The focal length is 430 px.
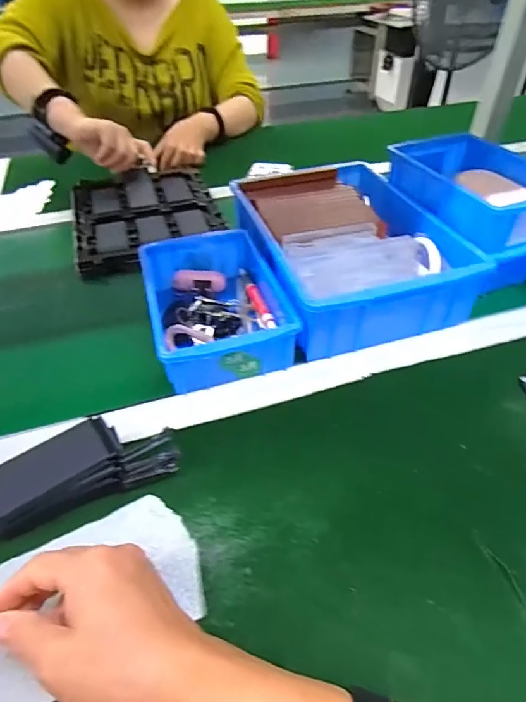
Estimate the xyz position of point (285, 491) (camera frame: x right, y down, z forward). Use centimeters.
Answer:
(1.8, 11.4, 34.8)

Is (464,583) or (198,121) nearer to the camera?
(464,583)

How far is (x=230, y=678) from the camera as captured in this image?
20.5cm

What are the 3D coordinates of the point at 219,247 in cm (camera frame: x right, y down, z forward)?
(-5.4, -12.6, 52.5)

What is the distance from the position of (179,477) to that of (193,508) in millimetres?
31

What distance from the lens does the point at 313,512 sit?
0.333m

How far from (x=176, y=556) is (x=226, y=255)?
1.137ft

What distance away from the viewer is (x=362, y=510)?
1.080ft

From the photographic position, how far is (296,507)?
33.7 cm

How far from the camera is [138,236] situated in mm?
609

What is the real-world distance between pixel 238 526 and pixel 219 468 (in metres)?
0.053

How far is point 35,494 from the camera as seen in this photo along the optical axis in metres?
0.309

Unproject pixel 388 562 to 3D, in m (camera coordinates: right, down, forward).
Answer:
(0.088, 0.148, 0.301)

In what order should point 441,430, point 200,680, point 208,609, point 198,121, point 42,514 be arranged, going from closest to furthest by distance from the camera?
point 200,680, point 208,609, point 42,514, point 441,430, point 198,121

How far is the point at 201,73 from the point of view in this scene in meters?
0.915

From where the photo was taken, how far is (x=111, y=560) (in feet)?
0.759

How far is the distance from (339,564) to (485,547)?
104mm

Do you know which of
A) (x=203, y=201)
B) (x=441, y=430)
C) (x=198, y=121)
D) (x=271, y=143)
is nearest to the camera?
(x=441, y=430)

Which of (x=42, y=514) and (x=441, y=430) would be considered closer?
(x=42, y=514)

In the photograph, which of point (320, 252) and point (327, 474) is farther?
point (320, 252)

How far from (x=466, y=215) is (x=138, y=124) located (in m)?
0.724

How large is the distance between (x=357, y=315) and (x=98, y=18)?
807 millimetres

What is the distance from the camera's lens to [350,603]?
28.4 centimetres
